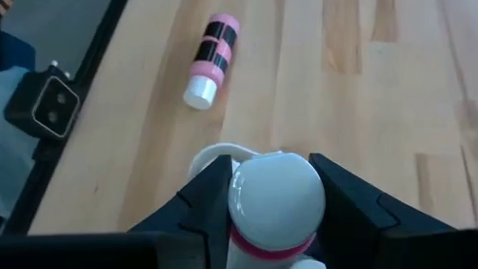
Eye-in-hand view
Q: Estimate how far from the lens the white cap seen at (277, 191) is. Roughly is fine. Tell me briefly.
A: Somewhere near 85 mm.
Q: Estimate the paint bottle seen at (213, 56)'s real width, not how big it looks in the image. Roughly is fine. Tell me briefly.
A: About 31 mm across.
Q: Determine the distance from the paint bottle seen at (213, 56) to the white cap seen at (277, 191). Roughly is fine. Tell me briefly.
A: Roughly 224 mm.
Q: Need depth of the paint bottle seen at (213, 56) from the camera. Roughly is fine. Tell me briefly.
A: Looks like 291 mm.
Q: I'm curious how long the paint bottle seen at (213, 56) is. Roughly is fine. Tell me briefly.
A: 102 mm, roughly.
